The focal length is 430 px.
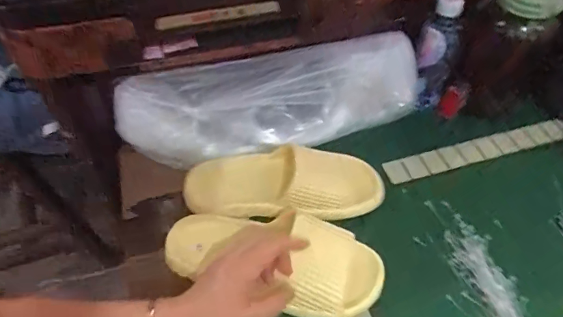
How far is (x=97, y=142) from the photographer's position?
2.171ft

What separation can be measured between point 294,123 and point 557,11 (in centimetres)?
40.0

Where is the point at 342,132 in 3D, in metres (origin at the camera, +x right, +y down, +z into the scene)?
(0.095, -0.040, 0.665)

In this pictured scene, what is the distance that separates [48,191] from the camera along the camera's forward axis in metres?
0.763

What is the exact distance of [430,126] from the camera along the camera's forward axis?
0.730m

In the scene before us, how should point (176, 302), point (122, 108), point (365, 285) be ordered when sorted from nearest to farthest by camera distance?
point (176, 302) < point (365, 285) < point (122, 108)

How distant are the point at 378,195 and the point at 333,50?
0.211 meters

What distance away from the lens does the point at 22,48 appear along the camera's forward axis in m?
0.447

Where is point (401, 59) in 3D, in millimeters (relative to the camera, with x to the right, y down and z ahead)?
(177, -147, 630)

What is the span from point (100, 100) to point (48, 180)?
0.235 metres

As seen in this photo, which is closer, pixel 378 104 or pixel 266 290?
pixel 266 290

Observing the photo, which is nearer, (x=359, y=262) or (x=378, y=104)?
(x=359, y=262)

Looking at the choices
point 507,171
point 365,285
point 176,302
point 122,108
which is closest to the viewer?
point 176,302

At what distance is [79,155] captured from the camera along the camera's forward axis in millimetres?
689

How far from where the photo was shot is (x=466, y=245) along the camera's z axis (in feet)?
1.812

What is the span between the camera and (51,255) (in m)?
0.940

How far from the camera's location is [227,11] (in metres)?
0.540

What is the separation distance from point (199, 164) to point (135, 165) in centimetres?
10.4

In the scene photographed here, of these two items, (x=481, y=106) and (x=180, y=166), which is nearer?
(x=180, y=166)

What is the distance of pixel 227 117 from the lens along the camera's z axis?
24.16 inches

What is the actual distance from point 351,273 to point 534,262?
0.309m

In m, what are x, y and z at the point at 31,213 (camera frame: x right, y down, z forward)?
(-0.479, 0.105, 0.818)

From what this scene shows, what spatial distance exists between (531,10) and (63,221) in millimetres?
897
